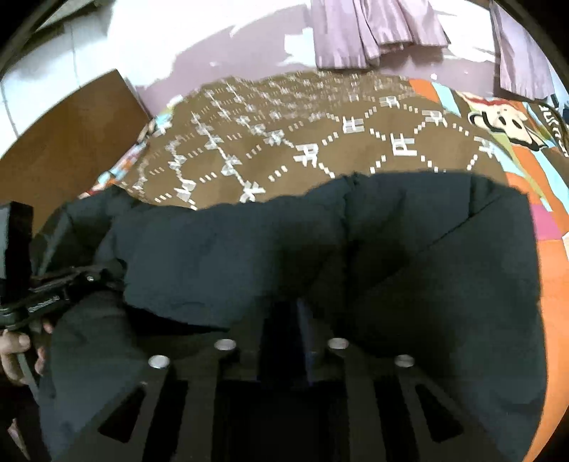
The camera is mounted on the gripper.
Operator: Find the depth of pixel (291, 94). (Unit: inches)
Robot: It's about 19.7 inches away.
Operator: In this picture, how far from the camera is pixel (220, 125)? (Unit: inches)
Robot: The depth is 13.6 inches.
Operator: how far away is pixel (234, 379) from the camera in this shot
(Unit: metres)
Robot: Estimated at 0.062 metres.
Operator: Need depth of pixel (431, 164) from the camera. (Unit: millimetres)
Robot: About 153 millimetres from the camera.
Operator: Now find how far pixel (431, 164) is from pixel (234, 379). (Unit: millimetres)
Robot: approx 213 millimetres
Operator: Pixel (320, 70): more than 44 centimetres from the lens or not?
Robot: yep
